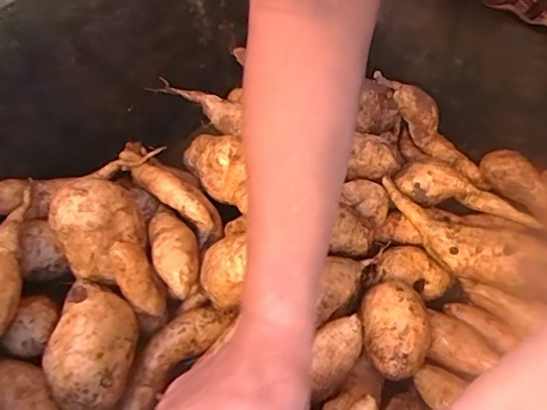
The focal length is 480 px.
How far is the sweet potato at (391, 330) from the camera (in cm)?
38.3
